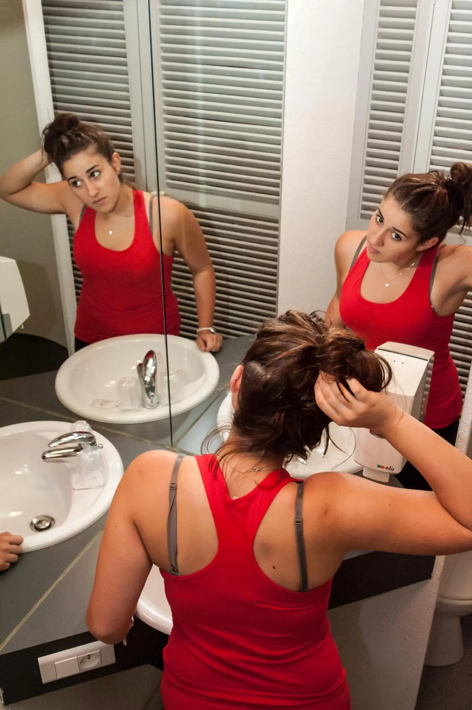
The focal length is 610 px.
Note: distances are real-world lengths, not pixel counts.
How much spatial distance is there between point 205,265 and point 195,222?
0.12 meters

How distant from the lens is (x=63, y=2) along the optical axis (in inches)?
48.5

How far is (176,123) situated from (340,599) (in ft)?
3.89

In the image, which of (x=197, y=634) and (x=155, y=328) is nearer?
(x=197, y=634)

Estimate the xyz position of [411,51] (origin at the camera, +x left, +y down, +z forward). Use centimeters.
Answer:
(-40, -69, 139)

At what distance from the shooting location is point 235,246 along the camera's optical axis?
170 centimetres

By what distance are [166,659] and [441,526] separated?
564 millimetres

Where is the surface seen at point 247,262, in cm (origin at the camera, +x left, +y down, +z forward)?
(-3, -26, 172)

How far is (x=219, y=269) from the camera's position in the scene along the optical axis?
1.69 metres

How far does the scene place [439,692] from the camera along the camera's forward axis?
2.12m

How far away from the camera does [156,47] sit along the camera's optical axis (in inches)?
53.5

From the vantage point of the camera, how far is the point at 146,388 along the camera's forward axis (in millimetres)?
1670

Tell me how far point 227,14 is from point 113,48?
34 centimetres

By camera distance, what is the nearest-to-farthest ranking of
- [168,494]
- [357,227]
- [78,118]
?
[168,494] < [78,118] < [357,227]

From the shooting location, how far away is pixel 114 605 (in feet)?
3.35

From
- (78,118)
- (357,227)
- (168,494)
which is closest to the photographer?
(168,494)

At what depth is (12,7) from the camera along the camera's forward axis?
1212 millimetres

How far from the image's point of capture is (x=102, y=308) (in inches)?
61.8

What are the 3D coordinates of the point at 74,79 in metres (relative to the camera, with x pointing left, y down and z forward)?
(0.34, -0.58, 1.29)

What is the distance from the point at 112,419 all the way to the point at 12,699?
679mm

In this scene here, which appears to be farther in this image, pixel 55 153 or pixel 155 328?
pixel 155 328

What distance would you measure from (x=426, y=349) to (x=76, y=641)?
988 mm

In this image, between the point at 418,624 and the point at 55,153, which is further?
the point at 418,624
